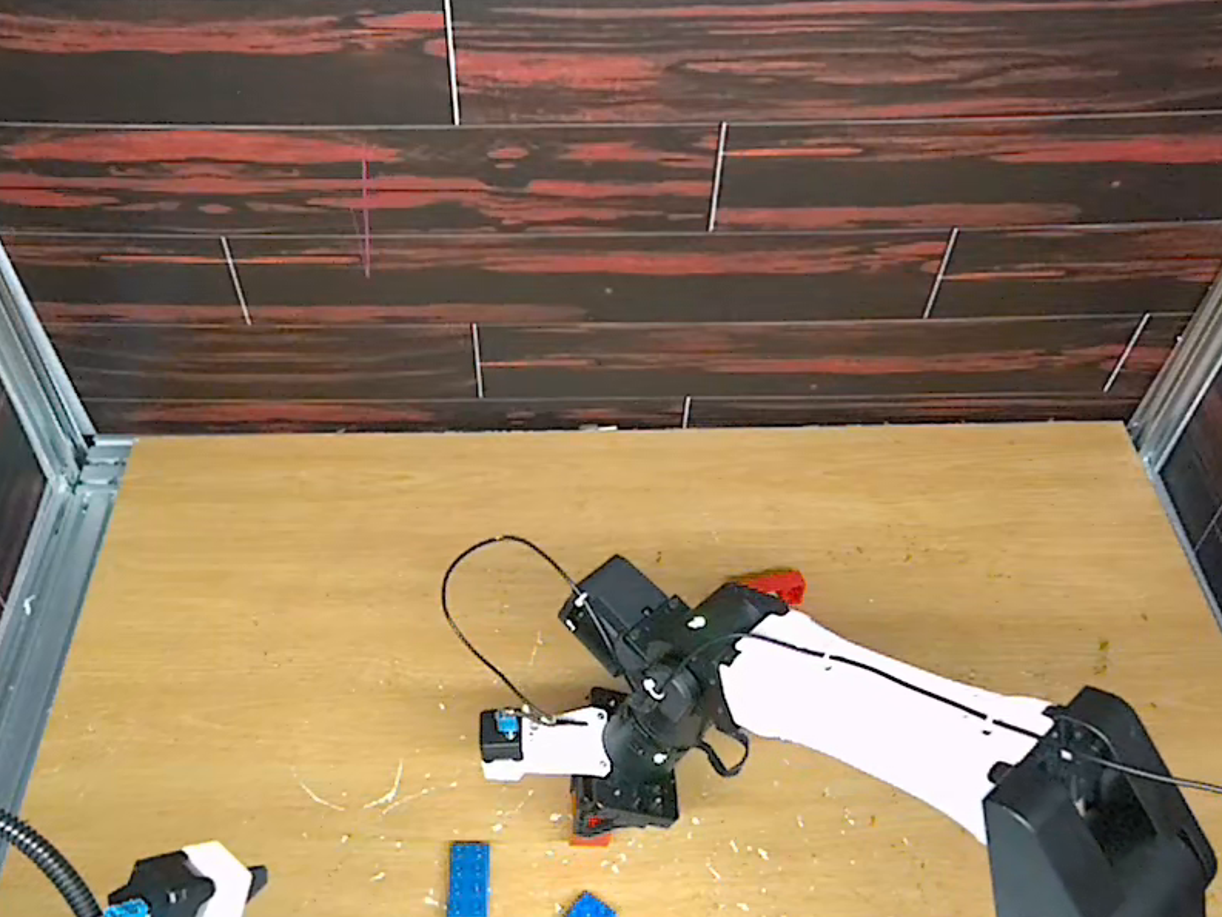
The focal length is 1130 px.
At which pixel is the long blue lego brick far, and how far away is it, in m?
(466, 896), 0.895 m
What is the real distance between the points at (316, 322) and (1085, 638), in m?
0.807
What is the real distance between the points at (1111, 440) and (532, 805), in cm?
76.5
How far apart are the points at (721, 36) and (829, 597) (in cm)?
51.4
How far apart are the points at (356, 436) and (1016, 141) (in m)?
0.710
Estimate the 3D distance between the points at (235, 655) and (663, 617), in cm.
49.6
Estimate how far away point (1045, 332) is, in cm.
115.2
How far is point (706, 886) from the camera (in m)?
0.922
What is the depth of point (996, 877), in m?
0.530
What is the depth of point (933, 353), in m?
1.172
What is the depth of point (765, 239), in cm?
104.2
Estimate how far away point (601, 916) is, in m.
0.892
